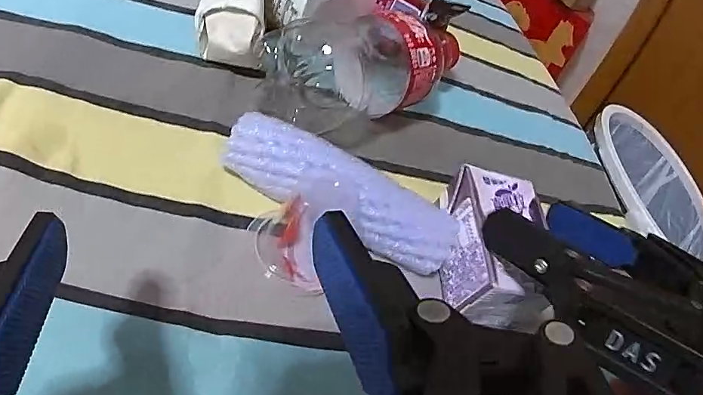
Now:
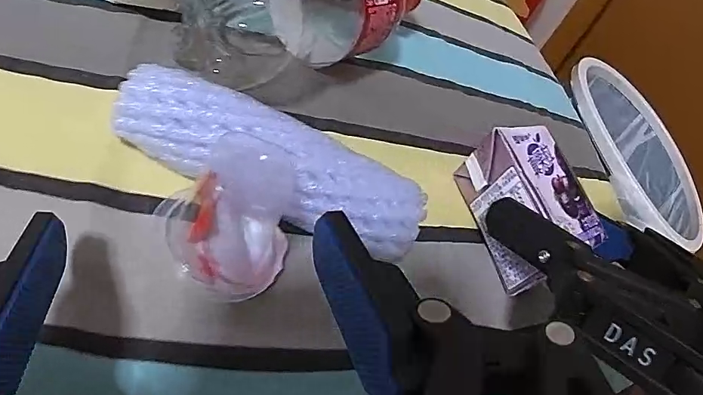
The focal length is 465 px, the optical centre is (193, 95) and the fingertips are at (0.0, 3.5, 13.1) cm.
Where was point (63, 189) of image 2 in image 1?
[176, 208]
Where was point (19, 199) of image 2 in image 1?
[139, 214]
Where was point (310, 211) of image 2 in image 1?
[369, 231]
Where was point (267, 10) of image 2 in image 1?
[334, 72]
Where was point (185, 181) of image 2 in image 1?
[274, 204]
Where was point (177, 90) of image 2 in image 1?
[274, 134]
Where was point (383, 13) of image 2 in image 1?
[426, 74]
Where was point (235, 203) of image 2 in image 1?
[314, 220]
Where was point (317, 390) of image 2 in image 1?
[346, 372]
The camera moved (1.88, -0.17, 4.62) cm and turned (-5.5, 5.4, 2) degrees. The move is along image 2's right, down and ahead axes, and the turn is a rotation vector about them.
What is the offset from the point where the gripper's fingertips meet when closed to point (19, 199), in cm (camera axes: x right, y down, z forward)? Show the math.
In image 1: (139, 214)
Lens distortion: too large to triangulate
Depth by eye ≈ 13.8 cm
Right of the camera ≈ -5.6 cm
Down from the camera ≈ 3.3 cm
From the fingertips = (right, down, depth) - fingertips = (-5.6, 3.3, 13.8) - (0.0, 3.5, 13.1) = (-5.6, -0.2, 0.7) cm
Between the fingers? no
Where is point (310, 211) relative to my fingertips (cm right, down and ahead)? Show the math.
In image 1: (369, 231)
Lens distortion: too large to triangulate
Depth by eye ≈ 14.2 cm
Right of the camera ≈ 3.7 cm
Down from the camera ≈ 3.7 cm
From the fingertips = (right, down, depth) - fingertips = (3.7, 3.7, 14.2) - (0.0, 3.5, 13.1) = (3.7, 0.2, 1.1) cm
Between the fingers? maybe
